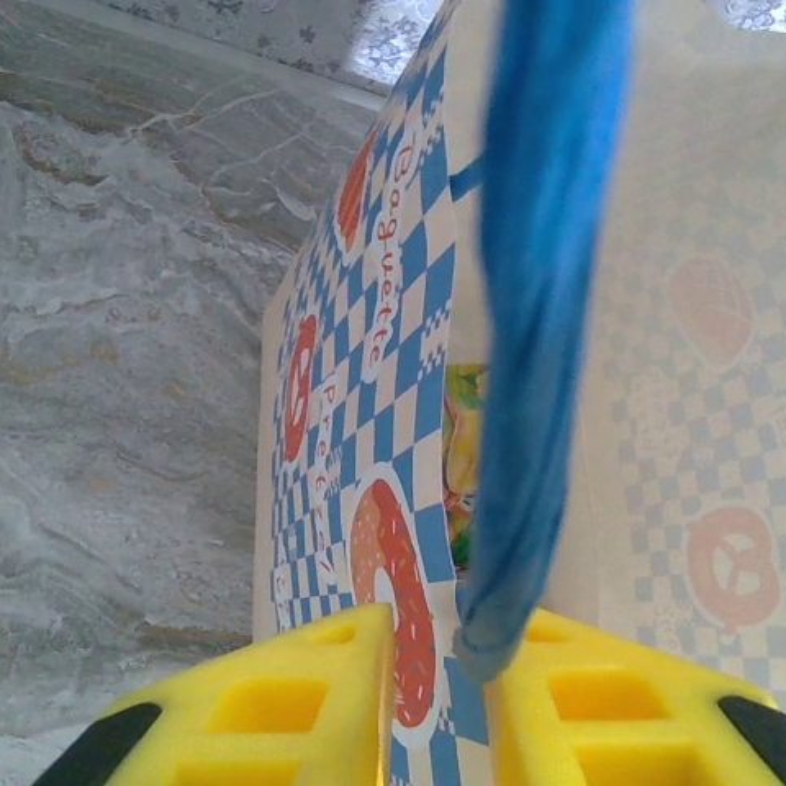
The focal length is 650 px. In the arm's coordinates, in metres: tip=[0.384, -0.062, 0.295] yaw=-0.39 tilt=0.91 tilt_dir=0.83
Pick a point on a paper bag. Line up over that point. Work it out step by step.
Paper bag: at (750, 533)
Going straight down, the gripper lands at: (215, 645)
Gap right in the image ≈ 0.200 m
Gap up in the image ≈ 0.047 m
Image right, in the arm's axes = (cos(yaw), sin(yaw)) = (cos(-0.39), sin(-0.39)) = (0.925, -0.380)
Image up, in the arm's axes = (-sin(yaw), cos(yaw)) = (0.380, 0.925)
Move = gap right * image right + gap up * image up = 0.200 * (0.925, -0.380) + 0.047 * (0.380, 0.925) = (0.203, -0.033) m
New position = tip + move = (0.384, -0.062) + (0.203, -0.033) = (0.587, -0.095) m
Distance to move = sqrt(0.203^2 + (-0.033)^2) = 0.206 m
Already lined up (within 0.02 m)? 0.206 >= 0.02, so no
